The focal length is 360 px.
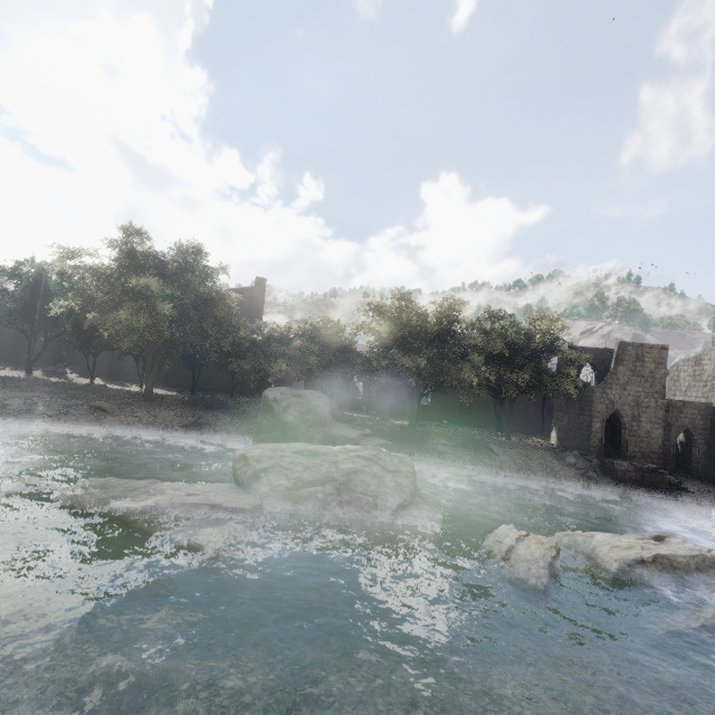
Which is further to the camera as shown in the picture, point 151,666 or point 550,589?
point 550,589

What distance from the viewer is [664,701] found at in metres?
7.93

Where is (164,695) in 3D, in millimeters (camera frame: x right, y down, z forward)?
(-3512, 6159, 6516)

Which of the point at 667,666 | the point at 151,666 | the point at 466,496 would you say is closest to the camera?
the point at 151,666

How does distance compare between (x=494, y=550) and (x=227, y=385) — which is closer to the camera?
(x=494, y=550)

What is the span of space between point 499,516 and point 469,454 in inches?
339

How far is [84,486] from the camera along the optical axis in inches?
496

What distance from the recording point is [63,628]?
25.3 ft

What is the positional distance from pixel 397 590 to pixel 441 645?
2390 millimetres

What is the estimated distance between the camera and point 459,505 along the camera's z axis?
1991 cm

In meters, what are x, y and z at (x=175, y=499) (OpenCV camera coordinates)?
(-5.89, 4.62, 11.60)

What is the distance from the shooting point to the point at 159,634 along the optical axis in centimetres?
801

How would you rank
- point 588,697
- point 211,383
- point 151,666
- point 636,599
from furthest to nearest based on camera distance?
point 211,383 > point 636,599 > point 588,697 > point 151,666

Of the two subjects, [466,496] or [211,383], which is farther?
[211,383]

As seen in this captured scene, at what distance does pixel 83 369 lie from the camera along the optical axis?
36.9 meters

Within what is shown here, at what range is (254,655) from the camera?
25.4 ft

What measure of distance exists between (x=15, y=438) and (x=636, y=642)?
25295 mm

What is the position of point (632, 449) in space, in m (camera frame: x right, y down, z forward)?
(22.84, 7.65, 29.66)

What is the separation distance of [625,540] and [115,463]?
2223cm

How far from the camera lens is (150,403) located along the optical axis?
25.1 metres

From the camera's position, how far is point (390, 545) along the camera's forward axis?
12828mm

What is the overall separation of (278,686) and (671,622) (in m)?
11.5

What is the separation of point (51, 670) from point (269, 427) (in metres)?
15.8
